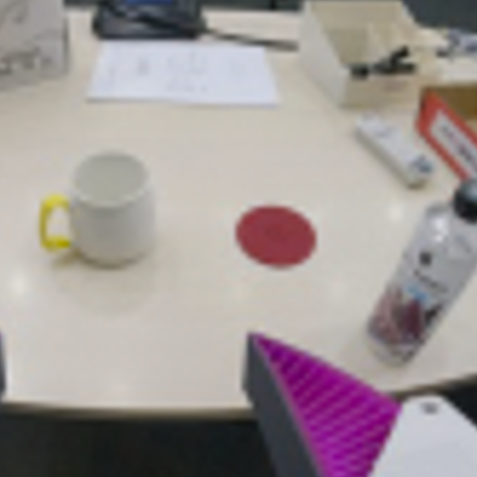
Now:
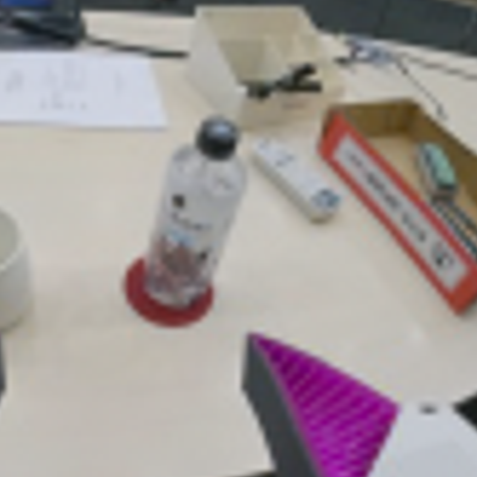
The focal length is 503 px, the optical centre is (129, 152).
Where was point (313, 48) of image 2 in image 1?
[411, 37]
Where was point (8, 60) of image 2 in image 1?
[136, 50]
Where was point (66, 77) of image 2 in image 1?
[188, 64]
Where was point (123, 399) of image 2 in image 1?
[230, 323]
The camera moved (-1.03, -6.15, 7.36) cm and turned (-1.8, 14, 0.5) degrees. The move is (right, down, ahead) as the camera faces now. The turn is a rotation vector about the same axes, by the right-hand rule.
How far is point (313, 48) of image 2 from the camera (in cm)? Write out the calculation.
In image 1: (411, 37)
Lens distortion: too large to triangulate
Depth by eye ≈ 79.3 cm
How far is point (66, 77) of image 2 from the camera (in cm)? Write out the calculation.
In image 1: (188, 64)
Lens distortion: small
Corrected for the turn = (188, 64) rotated by (1.8, -14, -0.5) degrees = (64, 47)
Disparity in y = 47 - 77 = -30 px
Pixels from centre = 47 - 152 = -105 px
Depth = (focal length * move down - pixels from centre * move ahead) / disparity = (503 * (-6.15) - (-105) * 7.36) / (-30) = (-3093.45 - (-772.8)) / (-30) = -2320.65 / (-30) = 77.4 cm
